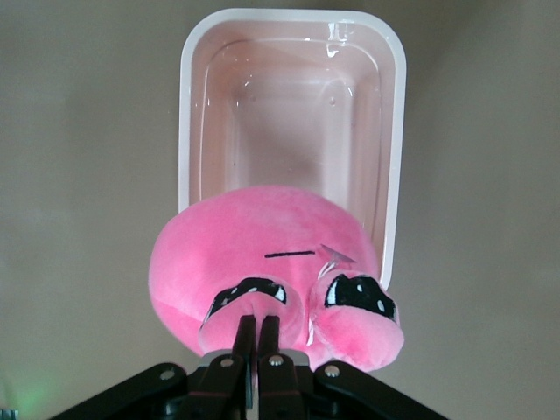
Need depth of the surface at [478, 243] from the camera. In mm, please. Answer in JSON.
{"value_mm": 505}
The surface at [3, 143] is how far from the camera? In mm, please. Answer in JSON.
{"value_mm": 510}
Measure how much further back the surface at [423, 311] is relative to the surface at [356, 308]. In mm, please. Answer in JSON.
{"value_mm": 360}
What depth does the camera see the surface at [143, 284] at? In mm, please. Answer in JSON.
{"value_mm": 529}
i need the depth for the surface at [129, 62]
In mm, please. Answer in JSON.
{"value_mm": 488}
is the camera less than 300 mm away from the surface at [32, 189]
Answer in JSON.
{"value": false}
